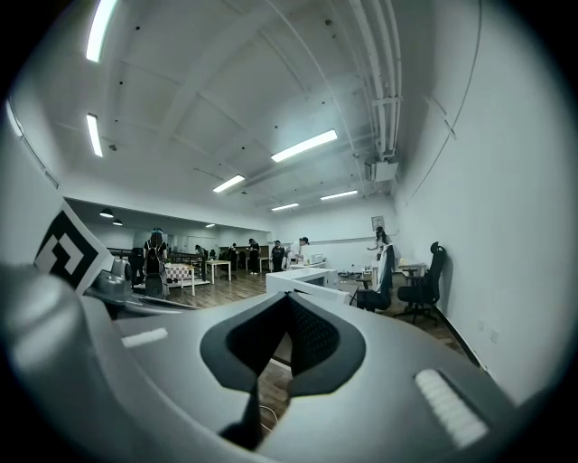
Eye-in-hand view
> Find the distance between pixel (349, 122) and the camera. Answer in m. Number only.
2.31
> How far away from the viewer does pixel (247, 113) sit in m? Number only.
2.18
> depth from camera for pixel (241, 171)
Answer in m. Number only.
4.03
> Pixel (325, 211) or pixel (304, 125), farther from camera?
pixel (325, 211)
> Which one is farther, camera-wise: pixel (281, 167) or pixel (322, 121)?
pixel (281, 167)
